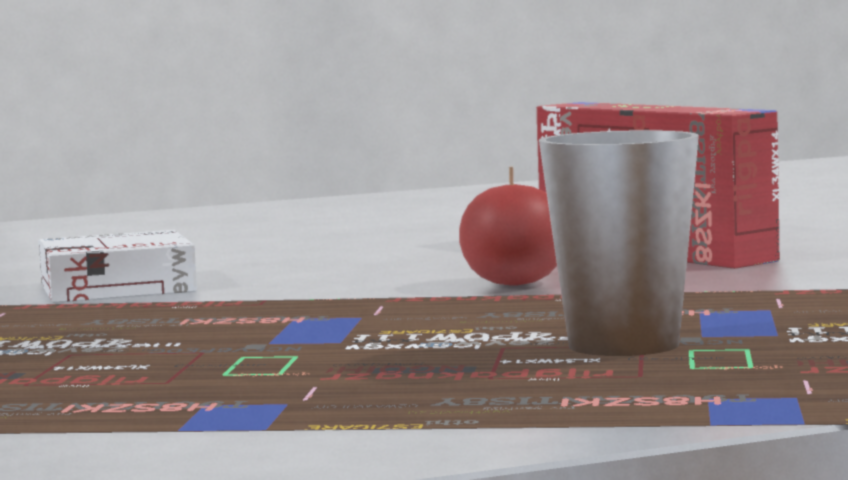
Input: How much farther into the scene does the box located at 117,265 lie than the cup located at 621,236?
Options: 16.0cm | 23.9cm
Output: 23.9cm
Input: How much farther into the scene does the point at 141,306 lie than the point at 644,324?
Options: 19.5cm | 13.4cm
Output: 19.5cm
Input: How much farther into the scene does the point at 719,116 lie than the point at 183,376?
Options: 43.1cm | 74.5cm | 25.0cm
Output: 25.0cm
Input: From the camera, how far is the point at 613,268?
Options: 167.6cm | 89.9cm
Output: 89.9cm
